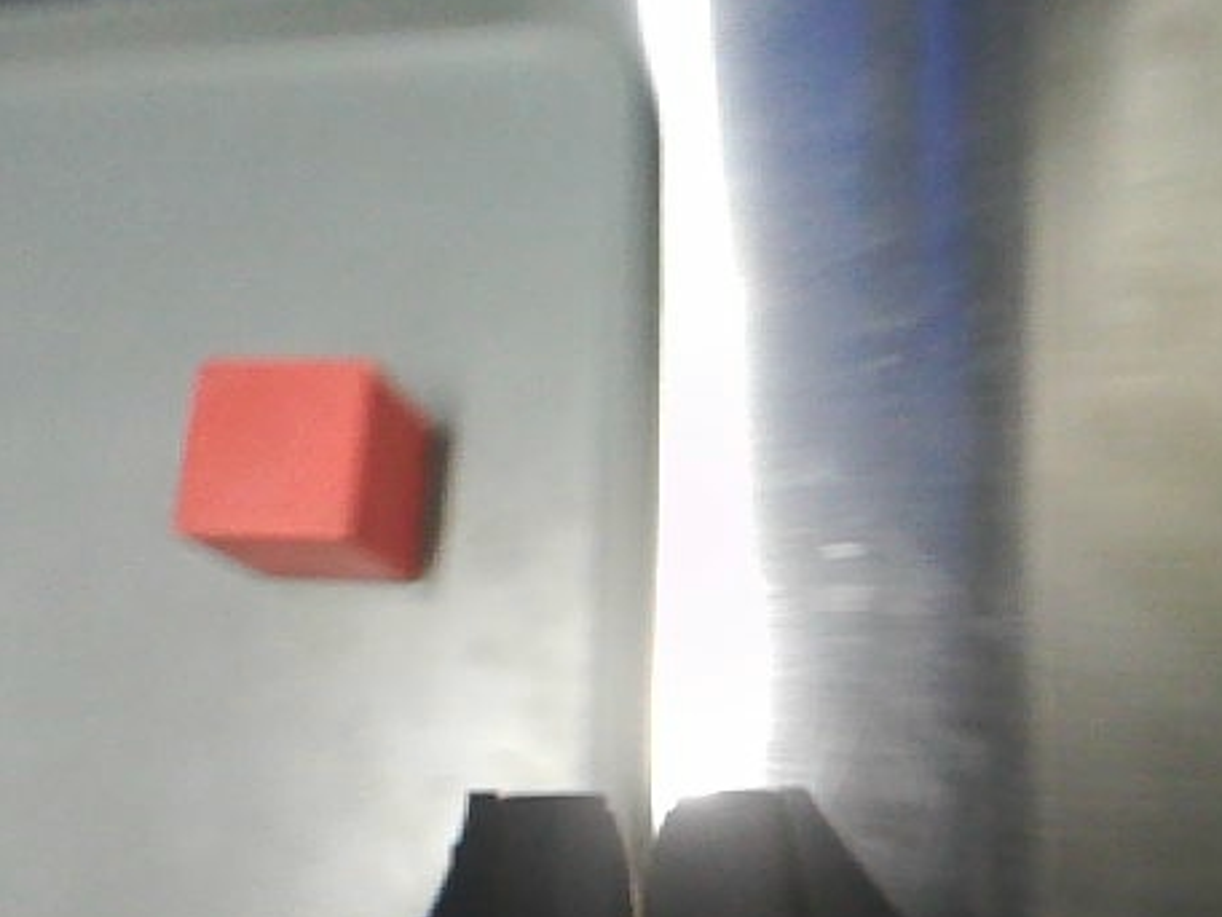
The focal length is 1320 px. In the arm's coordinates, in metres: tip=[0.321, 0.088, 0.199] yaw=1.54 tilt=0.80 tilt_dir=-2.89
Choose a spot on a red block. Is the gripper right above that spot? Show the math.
Red block: pixel (304, 470)
Where the gripper would land: (639, 846)
Error right in the picture ≈ -0.089 m
Error up in the picture ≈ 0.085 m
Picture right, in the arm's axes = (cos(yaw), sin(yaw)) = (cos(1.54), sin(1.54)) = (0.031, 1.000)
Picture up, in the arm's axes = (-sin(yaw), cos(yaw)) = (-1.000, 0.031)
Move = error right * picture right + error up * picture up = -0.089 * (0.031, 1.000) + 0.085 * (-1.000, 0.031) = (-0.088, -0.086) m
Target = tip + move = (0.321, 0.088) + (-0.088, -0.086) = (0.233, 0.002) m
Distance to move = sqrt((-0.088)^2 + (-0.086)^2) = 0.123 m
Lined up (within 0.02 m)? 0.123 >= 0.02, so no
